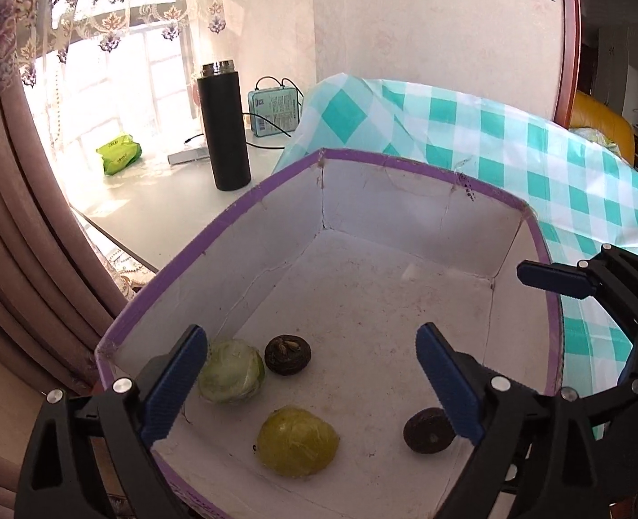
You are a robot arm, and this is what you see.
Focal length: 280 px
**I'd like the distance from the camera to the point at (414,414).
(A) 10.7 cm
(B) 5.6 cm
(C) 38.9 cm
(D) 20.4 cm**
D

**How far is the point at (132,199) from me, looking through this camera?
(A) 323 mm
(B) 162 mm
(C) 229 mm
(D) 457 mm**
D

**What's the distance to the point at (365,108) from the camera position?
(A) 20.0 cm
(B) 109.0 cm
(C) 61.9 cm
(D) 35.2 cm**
D

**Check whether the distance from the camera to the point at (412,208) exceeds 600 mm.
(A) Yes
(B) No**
B

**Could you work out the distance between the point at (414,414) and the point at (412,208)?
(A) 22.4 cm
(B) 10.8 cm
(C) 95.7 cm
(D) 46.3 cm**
A

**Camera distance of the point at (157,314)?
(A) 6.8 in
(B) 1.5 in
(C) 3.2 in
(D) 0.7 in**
A

